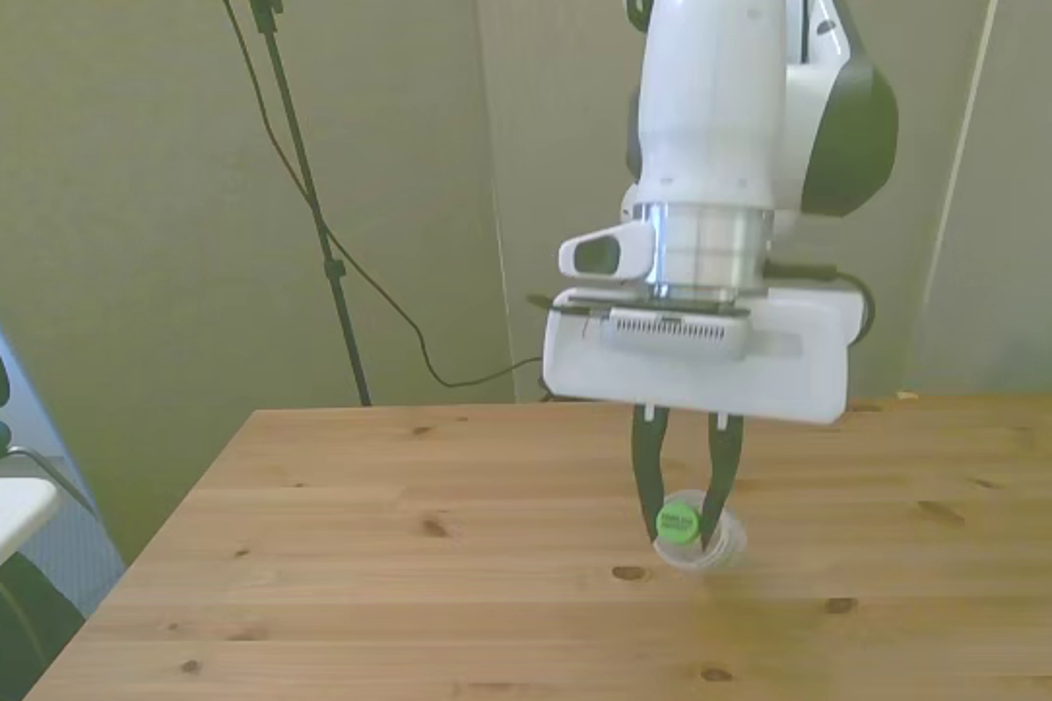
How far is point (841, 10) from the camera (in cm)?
57.3
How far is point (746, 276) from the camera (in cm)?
45.5
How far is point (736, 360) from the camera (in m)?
0.476
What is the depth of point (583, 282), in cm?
49.0
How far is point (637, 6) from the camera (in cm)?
80.9
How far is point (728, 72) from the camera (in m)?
0.418
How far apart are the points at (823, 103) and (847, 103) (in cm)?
1.5
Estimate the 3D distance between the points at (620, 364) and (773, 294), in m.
0.108
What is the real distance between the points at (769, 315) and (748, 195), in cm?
7.2
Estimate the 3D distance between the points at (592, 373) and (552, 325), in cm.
4.2
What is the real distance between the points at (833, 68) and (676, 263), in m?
0.191
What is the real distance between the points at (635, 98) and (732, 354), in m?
0.183
